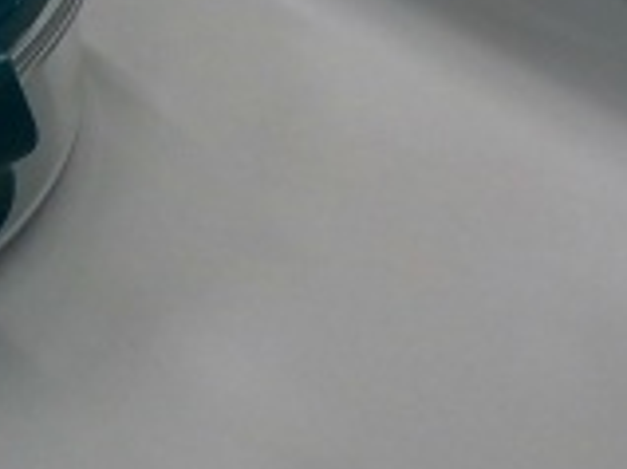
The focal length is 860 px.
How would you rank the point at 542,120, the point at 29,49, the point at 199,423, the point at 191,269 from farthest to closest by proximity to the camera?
the point at 542,120 > the point at 191,269 > the point at 199,423 > the point at 29,49

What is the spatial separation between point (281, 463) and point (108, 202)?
0.249 feet

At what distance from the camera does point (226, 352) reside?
0.18 meters

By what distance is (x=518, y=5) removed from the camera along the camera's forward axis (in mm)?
244

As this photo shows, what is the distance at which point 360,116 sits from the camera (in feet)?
0.71

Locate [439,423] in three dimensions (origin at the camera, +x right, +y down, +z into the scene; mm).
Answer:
(25, 37, 169)

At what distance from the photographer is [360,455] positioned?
0.16 meters

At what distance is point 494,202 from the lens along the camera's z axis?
202 mm

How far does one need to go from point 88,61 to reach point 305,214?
0.252ft

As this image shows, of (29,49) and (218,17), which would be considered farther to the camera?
(218,17)

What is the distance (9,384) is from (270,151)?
0.269 ft

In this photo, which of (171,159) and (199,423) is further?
(171,159)

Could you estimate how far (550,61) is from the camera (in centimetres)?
23.1

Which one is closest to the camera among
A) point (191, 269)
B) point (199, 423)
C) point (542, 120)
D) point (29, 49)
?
point (29, 49)

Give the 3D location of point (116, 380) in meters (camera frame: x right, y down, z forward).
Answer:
(-0.040, 0.030, 0.172)

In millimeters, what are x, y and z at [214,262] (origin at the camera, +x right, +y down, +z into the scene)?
(-22, 6, 190)

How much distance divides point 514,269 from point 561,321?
0.01 m

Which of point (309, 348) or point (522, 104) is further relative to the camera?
point (522, 104)

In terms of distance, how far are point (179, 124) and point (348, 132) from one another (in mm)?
42

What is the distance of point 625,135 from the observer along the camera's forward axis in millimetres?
216

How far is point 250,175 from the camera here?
0.674 ft

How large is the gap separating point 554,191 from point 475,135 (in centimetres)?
2.4

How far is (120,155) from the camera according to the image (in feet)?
0.68
